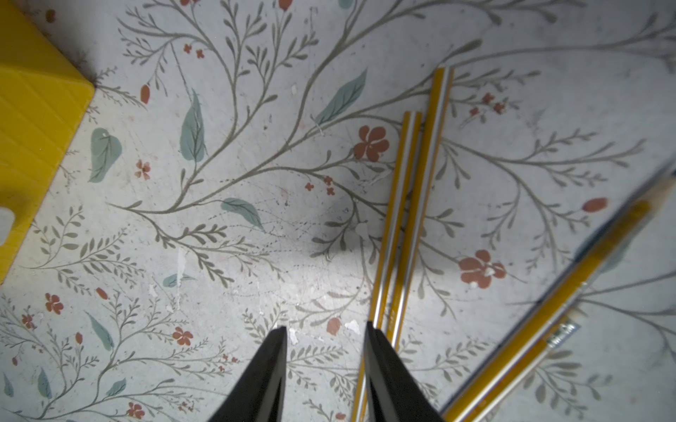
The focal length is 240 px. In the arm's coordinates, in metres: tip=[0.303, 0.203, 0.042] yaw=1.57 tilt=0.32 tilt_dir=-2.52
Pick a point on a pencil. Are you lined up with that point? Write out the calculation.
Pencil: at (543, 328)
Going straight down, the gripper lands at: (341, 294)
Gap right in the image: about 0.091 m
Gap up in the image: about -0.001 m
Image right, in the arm's axes = (cos(yaw), sin(yaw)) = (cos(1.57), sin(1.57)) = (0.001, 1.000)
Image up, in the arm's axes = (-sin(yaw), cos(yaw)) = (-1.000, 0.001)
Move = gap right * image right + gap up * image up = 0.091 * (0.001, 1.000) + (-0.001) * (-1.000, 0.001) = (0.001, 0.091) m
Target = tip + move = (0.303, 0.203) + (0.001, 0.091) = (0.304, 0.294) m
Length of the move = sqrt(0.001^2 + 0.091^2) = 0.091 m
Lined up (within 0.02 m)? 0.091 >= 0.02, so no
